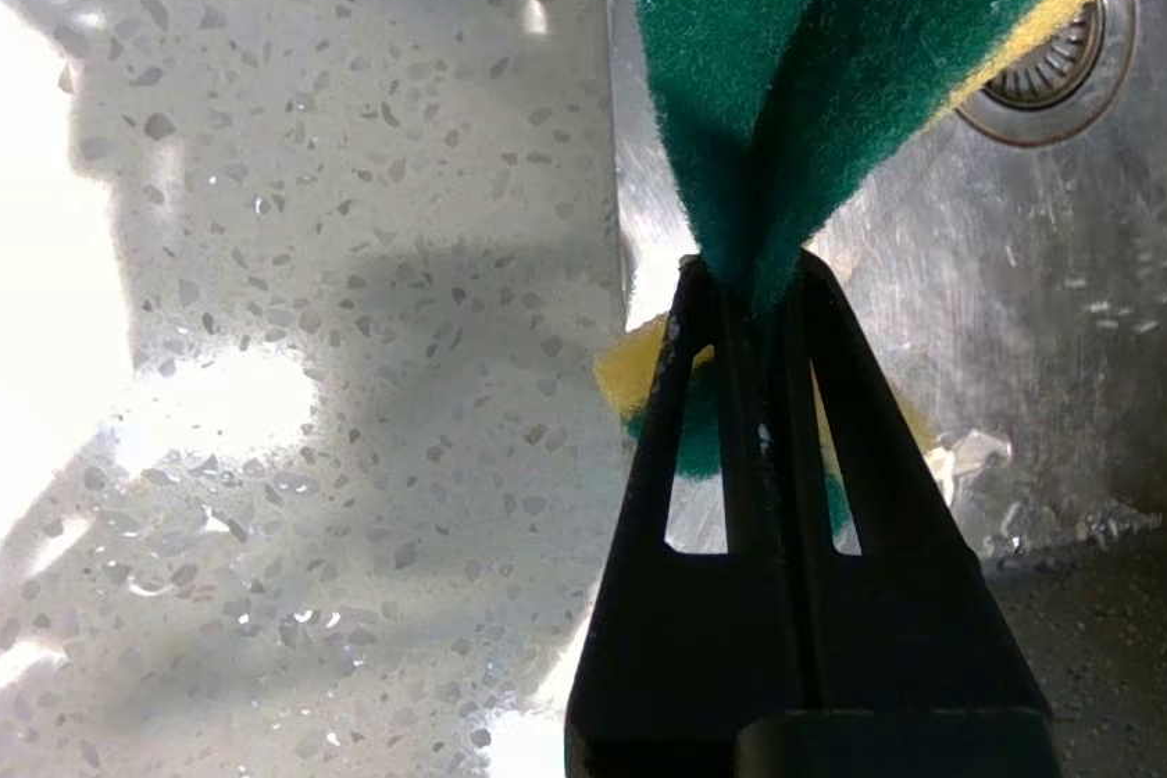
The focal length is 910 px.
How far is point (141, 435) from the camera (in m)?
0.145
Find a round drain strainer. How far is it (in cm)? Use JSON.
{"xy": [1046, 95], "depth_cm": 44.0}
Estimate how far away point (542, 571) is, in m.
0.166
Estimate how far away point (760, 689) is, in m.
0.071
